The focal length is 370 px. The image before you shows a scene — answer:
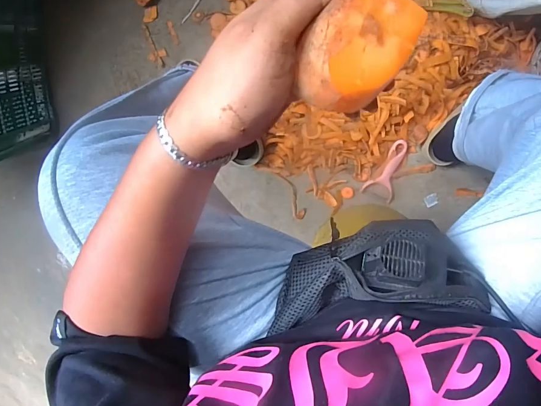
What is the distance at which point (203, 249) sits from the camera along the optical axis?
34.4cm

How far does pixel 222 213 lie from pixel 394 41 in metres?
0.27

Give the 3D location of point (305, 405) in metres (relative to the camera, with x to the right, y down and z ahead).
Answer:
(0.014, 0.110, 0.180)

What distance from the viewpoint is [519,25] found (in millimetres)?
540

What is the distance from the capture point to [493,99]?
49.3 cm

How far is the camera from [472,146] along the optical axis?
51.5 cm

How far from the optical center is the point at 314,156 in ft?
2.38

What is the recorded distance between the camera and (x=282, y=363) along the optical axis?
22.2 centimetres

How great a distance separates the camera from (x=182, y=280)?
1.095 ft

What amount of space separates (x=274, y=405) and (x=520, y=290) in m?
0.27

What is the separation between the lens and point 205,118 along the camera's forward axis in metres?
0.17

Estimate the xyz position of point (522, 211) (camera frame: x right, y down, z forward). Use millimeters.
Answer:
(246, 9, 306)

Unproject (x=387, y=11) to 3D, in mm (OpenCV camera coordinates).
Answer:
(52, -91, 153)

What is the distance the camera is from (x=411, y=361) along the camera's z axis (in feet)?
0.61
